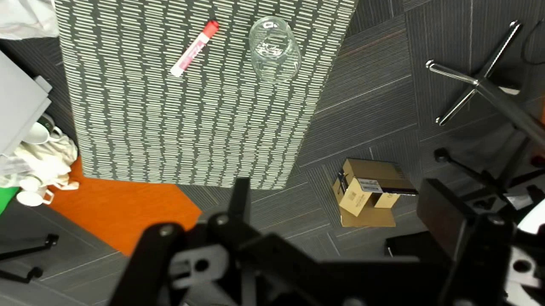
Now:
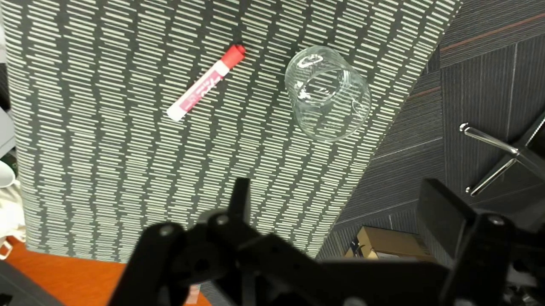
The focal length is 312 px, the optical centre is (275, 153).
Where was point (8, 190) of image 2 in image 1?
[45, 146]
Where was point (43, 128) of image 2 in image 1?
[88, 88]
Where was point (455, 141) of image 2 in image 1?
[423, 77]
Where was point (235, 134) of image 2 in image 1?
[219, 83]
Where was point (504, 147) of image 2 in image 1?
[466, 80]
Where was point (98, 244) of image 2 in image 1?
[133, 169]
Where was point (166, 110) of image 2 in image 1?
[169, 70]
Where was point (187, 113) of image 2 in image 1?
[184, 70]
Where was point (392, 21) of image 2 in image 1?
out of view
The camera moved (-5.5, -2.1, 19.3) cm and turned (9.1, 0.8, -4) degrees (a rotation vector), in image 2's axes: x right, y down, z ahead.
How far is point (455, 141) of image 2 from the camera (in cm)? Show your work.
Match in image 1: (423, 77)
Lens distortion: small
With the camera's turn undone = (423, 77) rotated by (-9.1, -0.8, 4) degrees = (418, 138)
Disparity in x = 418 - 455 = -37 px
Pixels from centre = 418 - 275 = 143 px
Depth = (focal length · move right - pixels from centre · move ahead) / disparity = (312 · (-5.5) - 143 · 19.3) / (-37) = (-1716 - 2759.9) / (-37) = -4475.9 / (-37) = 121.0 cm
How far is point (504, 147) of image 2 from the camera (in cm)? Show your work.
Match in image 1: (466, 80)
Lens distortion: small
With the camera's turn undone = (466, 80) rotated by (-9.1, -0.8, 4) degrees = (459, 144)
Disparity in x = 459 - 504 = -45 px
Pixels from centre = 459 - 275 = 184 px
Depth = (focal length · move right - pixels from centre · move ahead) / disparity = (312 · (-5.5) - 184 · 19.3) / (-45) = (-1716 - 3551.2) / (-45) = -5267.2 / (-45) = 117.0 cm
